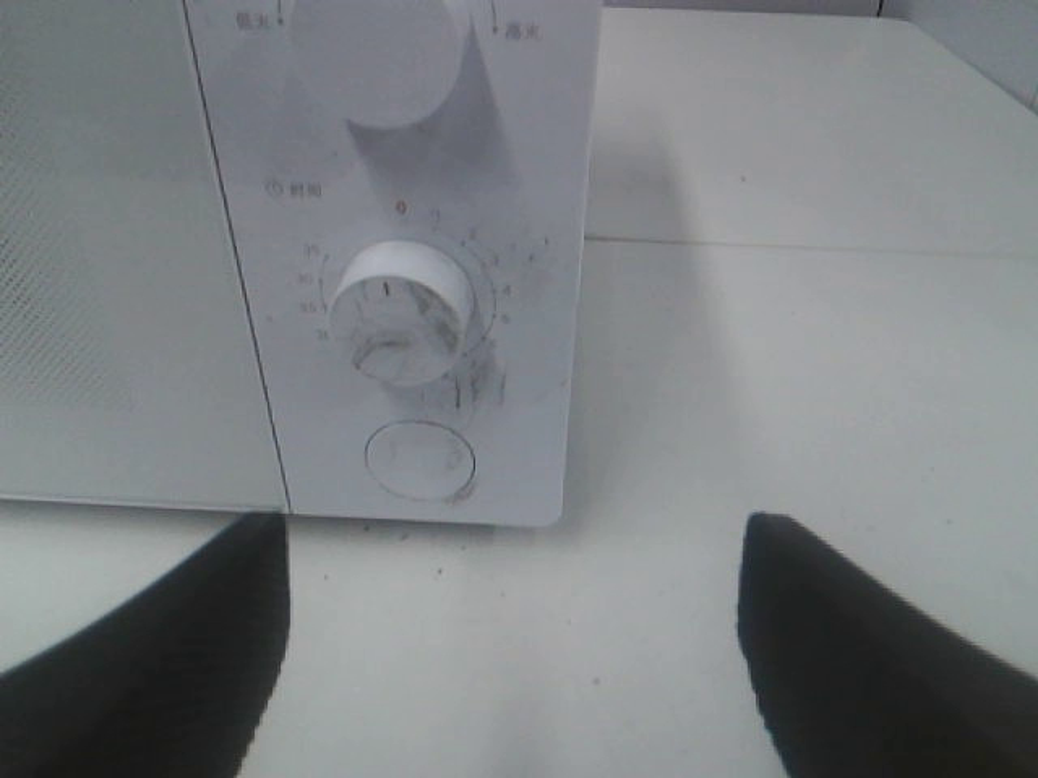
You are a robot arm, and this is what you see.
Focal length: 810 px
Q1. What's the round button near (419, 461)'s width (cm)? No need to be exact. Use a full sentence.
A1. The round button near (419, 461) has a width of 4cm.

